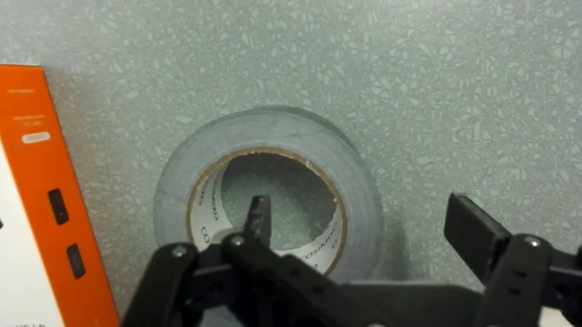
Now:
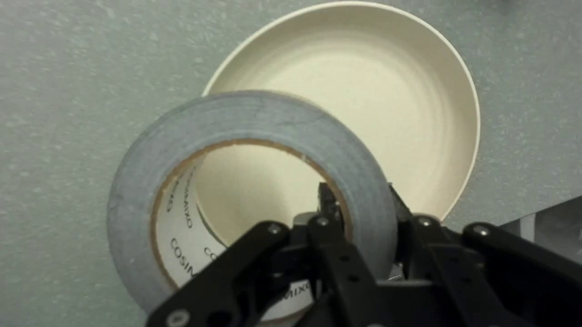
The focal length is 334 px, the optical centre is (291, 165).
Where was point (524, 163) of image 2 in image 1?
out of view
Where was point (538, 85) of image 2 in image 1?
out of view
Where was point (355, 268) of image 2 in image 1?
on the gripper
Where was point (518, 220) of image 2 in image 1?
out of view
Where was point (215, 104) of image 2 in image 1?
moved
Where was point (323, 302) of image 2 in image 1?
on the gripper
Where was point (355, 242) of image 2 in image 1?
moved
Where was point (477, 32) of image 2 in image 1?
out of view
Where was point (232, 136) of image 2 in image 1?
moved
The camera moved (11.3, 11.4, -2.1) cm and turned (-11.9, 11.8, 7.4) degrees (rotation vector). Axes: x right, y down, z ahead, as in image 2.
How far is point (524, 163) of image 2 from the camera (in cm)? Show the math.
Same point in image 1: out of view, so can't triangulate
Estimated depth ≈ 36.2 cm
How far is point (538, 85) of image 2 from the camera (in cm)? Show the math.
Same point in image 1: out of view, so can't triangulate
Estimated depth ≈ 32.5 cm
